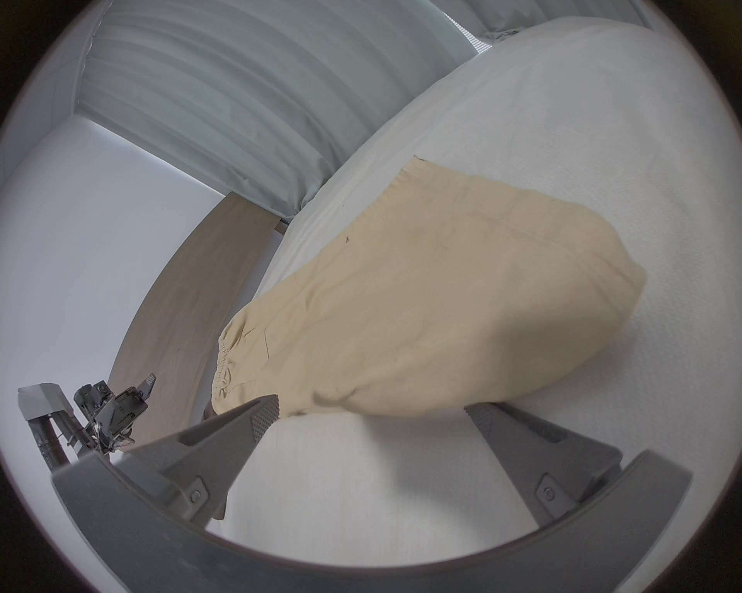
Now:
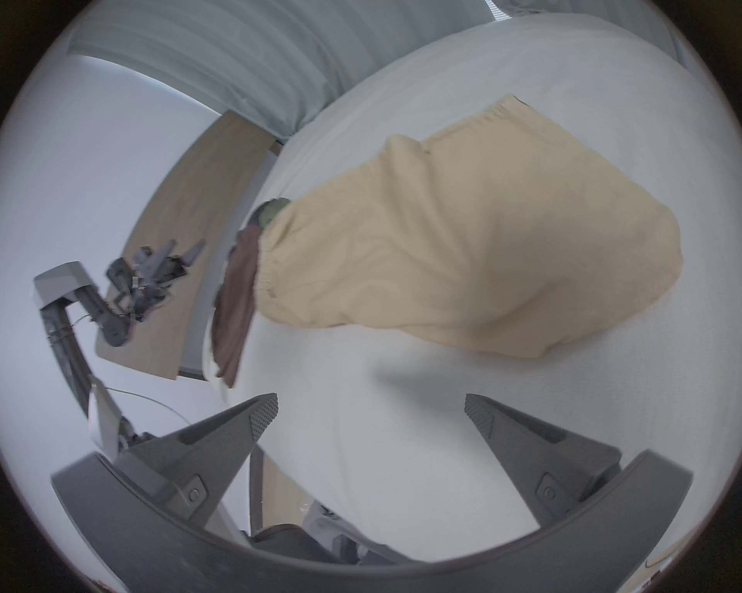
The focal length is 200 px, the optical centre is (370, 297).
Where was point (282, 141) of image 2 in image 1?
[287, 221]
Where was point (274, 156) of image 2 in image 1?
[280, 236]
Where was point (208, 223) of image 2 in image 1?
[211, 313]
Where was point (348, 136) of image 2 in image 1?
[330, 230]
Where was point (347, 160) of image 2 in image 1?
hidden
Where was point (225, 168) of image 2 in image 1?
[228, 253]
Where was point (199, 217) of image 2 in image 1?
[201, 307]
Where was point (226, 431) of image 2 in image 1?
on the gripper
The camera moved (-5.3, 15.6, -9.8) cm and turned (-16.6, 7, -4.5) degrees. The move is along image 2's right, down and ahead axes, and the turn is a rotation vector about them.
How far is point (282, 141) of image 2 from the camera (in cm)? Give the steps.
Same point in image 1: (287, 221)
Lens distortion: too large to triangulate
Estimated depth ≈ 107.0 cm
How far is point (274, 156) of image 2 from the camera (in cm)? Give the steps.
Same point in image 1: (280, 236)
Lens distortion: too large to triangulate
Estimated depth ≈ 104.2 cm
